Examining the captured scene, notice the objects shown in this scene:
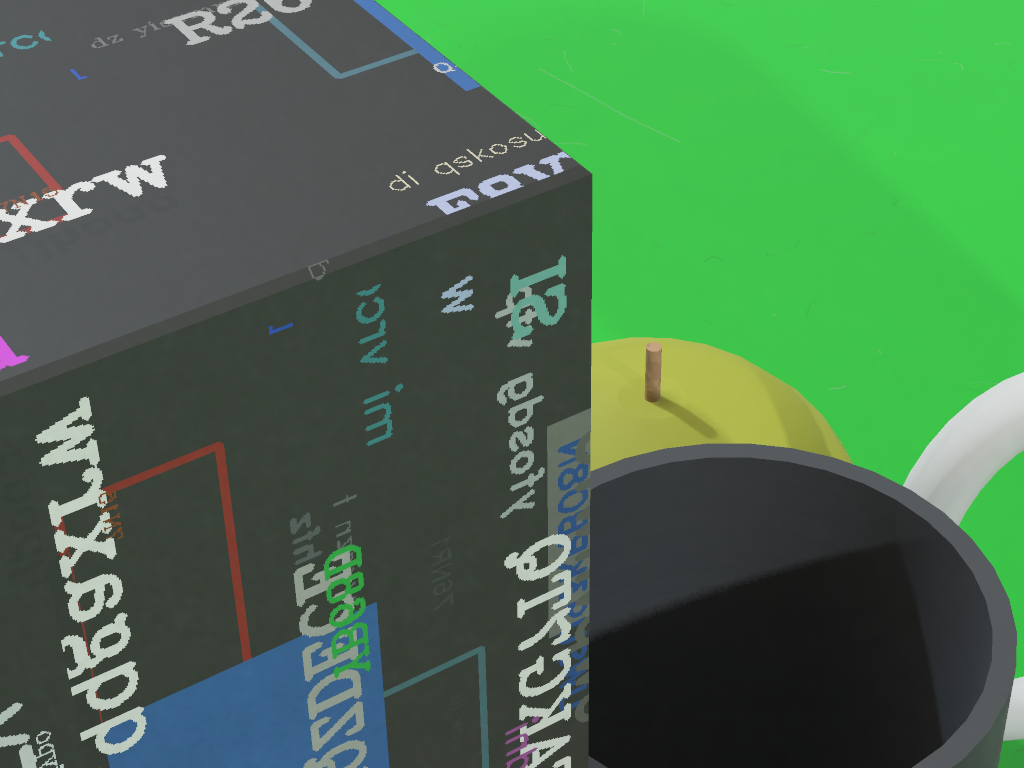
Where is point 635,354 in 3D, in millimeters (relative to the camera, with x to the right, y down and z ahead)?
(20, -5, 359)

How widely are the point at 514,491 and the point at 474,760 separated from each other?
1.38 inches

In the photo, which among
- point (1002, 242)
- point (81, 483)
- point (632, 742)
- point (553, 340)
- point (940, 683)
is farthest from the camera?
point (1002, 242)

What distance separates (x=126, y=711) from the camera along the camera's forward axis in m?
0.195

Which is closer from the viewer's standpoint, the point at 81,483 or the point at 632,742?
the point at 81,483

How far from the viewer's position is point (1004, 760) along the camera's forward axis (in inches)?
14.95

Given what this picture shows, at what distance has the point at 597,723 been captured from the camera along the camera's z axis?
0.326m

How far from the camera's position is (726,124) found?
54.4cm

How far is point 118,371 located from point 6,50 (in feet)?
0.163

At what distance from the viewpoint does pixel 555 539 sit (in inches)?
8.52

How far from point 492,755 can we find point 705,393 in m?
0.130

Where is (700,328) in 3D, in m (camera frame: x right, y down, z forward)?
(0.041, -0.012, 0.478)

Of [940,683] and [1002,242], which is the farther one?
[1002,242]

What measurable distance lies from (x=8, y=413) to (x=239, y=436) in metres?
0.022

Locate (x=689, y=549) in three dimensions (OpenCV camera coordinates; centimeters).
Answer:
(2.5, 2.4, 31.1)

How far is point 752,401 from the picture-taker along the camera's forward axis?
0.350 m

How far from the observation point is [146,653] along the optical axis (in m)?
0.193

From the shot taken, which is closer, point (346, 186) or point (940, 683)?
point (346, 186)

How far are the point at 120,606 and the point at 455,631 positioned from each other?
3.9 cm

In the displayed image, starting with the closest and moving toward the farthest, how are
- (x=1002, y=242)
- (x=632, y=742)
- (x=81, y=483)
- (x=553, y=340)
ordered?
(x=81, y=483) < (x=553, y=340) < (x=632, y=742) < (x=1002, y=242)

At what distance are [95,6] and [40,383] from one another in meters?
0.059

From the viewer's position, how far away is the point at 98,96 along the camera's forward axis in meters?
0.202

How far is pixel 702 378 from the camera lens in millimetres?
353
